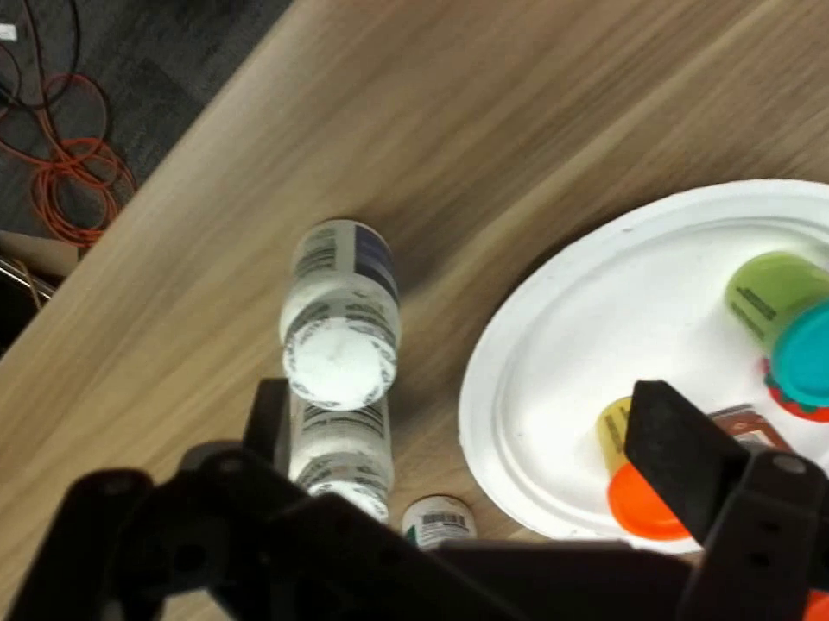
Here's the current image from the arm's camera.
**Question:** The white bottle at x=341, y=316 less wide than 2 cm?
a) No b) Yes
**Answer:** a) No

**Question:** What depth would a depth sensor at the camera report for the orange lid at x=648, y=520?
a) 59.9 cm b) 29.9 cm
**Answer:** b) 29.9 cm

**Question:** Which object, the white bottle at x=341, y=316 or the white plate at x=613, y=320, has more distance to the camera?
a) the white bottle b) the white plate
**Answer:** b) the white plate

